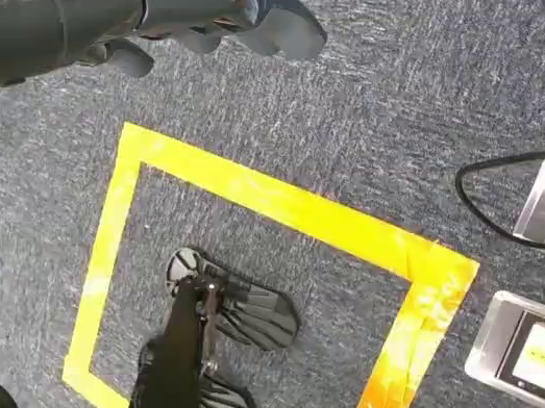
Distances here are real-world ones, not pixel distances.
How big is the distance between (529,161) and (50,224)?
0.86 m

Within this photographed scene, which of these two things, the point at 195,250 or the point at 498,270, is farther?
the point at 195,250

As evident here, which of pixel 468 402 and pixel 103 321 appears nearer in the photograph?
pixel 468 402

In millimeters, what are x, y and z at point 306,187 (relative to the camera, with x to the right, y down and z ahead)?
(48, -24, 673)

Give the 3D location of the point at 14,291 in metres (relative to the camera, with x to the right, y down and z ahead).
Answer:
(-0.615, 0.211, 1.000)

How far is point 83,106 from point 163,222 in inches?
11.37

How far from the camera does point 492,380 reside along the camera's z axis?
0.60 meters

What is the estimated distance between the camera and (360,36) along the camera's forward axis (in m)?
0.62

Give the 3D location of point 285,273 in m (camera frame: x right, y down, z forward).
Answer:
(0.017, 0.107, 0.700)

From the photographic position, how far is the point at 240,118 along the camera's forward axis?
2.313 ft

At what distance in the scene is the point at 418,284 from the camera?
625mm

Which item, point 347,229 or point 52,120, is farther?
point 52,120

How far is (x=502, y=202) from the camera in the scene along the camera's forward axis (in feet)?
1.89

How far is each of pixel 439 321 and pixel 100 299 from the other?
626mm

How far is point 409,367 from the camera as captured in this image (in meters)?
0.64

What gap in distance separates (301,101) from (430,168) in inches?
7.84

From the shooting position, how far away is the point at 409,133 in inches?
24.01

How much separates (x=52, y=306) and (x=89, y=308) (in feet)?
0.38

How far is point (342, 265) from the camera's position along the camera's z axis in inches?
26.12

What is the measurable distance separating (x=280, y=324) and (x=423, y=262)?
22.8 centimetres

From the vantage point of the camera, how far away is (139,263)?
0.83 metres
